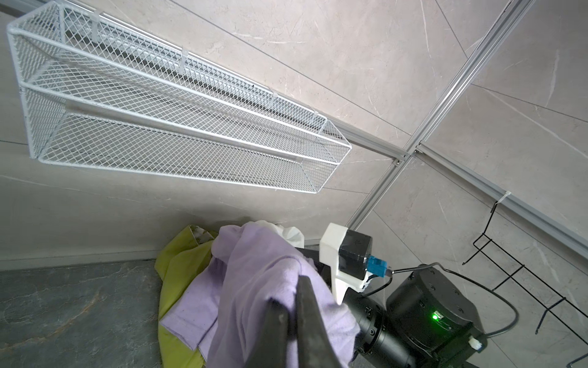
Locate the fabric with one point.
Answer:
(254, 270)

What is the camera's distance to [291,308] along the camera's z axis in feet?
0.258

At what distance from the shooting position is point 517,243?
1.676 feet

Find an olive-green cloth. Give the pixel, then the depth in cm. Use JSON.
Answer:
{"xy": [178, 254], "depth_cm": 43.7}

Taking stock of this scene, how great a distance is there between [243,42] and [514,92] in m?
0.707

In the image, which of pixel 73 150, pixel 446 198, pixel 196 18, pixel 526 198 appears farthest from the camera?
pixel 446 198

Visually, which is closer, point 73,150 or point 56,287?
point 73,150

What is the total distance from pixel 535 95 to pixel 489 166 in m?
0.185

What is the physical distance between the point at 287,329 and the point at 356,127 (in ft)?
1.841

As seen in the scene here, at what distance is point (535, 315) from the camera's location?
47.5 cm

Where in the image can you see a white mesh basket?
[178, 127]

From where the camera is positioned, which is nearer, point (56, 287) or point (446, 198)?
point (56, 287)

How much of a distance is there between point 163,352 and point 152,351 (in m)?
0.037

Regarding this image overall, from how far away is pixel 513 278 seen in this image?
19.85 inches

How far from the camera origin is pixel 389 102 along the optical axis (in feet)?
1.886

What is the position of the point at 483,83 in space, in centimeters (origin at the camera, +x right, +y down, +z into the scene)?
(55.9, -25.2, 60.4)

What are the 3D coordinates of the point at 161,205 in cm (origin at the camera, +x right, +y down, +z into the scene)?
(-30.0, 6.3, 46.7)

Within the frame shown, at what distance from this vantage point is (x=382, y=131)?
2.077ft

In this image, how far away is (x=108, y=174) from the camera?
391 mm

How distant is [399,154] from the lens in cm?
70.3
